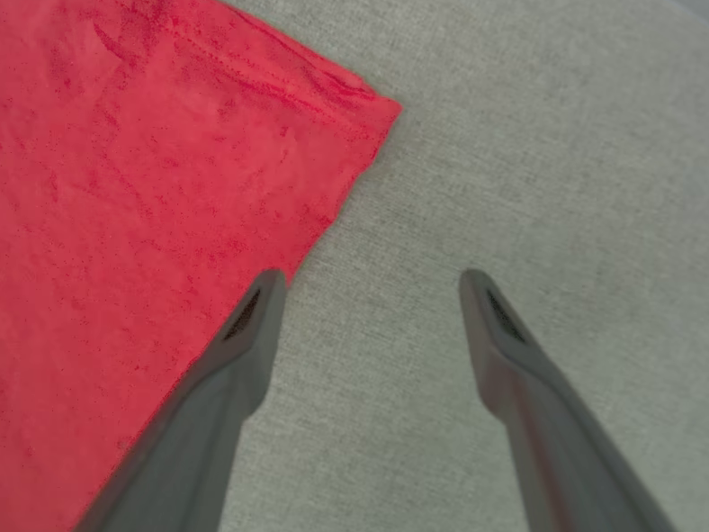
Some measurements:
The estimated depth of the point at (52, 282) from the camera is 16.0 cm.
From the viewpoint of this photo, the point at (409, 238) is 17.2 cm away.
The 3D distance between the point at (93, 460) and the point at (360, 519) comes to 11.4 cm.
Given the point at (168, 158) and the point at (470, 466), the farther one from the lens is the point at (470, 466).
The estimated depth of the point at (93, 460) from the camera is 17.5 cm.
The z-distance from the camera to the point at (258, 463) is 18.3 cm.
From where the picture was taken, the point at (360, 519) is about 19.5 cm away.
